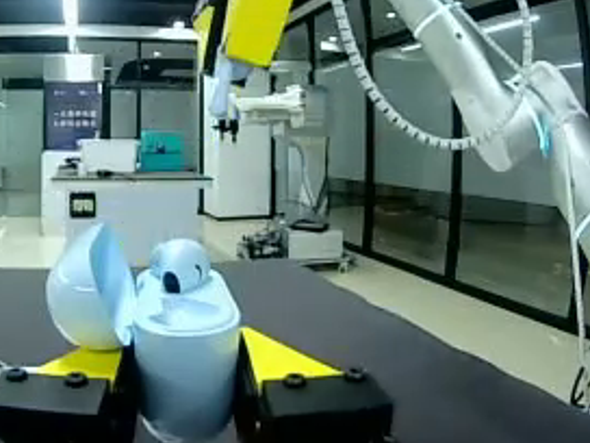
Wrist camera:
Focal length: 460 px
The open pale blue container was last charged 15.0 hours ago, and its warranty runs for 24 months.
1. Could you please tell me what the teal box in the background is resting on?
The teal box is on a counter with a white front, next to a white box.
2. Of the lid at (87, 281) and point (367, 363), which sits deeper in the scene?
That would be point (367, 363).
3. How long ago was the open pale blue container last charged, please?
15.0 hours ago
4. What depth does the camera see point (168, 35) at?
Around 4.72 metres.
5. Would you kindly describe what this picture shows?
A gripper with black and yellow parts holds an open, pale blue earbud case above a dark surface, in a bright room with glass walls and robot arms.
